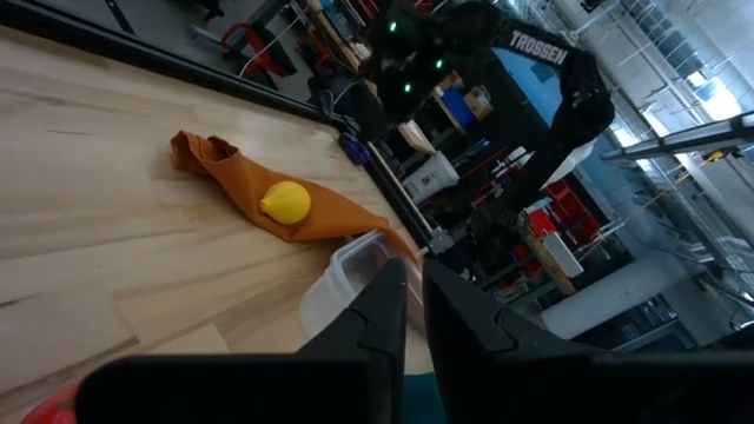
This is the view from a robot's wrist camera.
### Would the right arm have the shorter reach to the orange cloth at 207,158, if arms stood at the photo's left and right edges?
no

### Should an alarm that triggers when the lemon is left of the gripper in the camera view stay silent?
no

